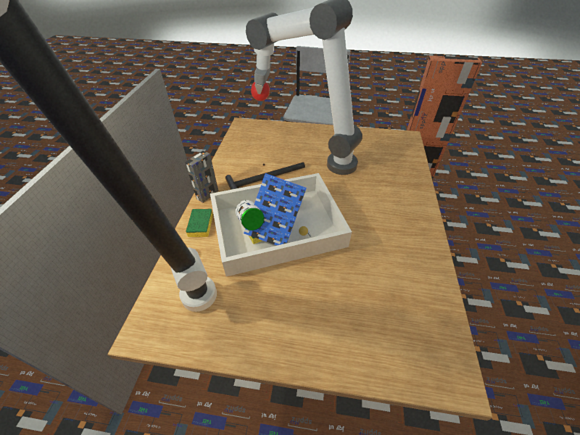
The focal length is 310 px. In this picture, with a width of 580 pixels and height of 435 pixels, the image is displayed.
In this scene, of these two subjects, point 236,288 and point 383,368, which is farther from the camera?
point 236,288

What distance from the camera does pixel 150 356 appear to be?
77.5 centimetres

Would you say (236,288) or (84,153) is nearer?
(84,153)

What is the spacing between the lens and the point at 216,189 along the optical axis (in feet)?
3.878

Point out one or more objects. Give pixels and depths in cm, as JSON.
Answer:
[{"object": "hammer", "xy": [260, 176], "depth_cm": 122.1}, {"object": "book", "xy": [277, 209], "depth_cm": 98.3}, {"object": "box", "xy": [202, 175], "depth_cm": 108.7}, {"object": "sponge", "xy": [199, 222], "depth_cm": 104.4}]

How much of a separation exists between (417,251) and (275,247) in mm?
460

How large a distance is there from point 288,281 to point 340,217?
26.6 centimetres

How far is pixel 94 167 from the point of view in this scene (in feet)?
1.596

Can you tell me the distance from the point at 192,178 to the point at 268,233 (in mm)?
348

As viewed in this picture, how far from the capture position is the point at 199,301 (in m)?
0.840

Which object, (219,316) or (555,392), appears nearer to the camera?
(219,316)

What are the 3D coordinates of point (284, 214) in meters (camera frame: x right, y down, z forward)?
(-0.017, -0.010, 0.982)

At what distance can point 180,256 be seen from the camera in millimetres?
707

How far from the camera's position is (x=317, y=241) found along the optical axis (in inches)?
36.99

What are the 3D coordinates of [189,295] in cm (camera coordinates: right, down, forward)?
(-27.1, 21.0, 83.5)

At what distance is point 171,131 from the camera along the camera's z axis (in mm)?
1632

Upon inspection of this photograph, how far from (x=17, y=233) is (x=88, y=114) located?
0.660 m

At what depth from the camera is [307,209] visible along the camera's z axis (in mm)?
1125
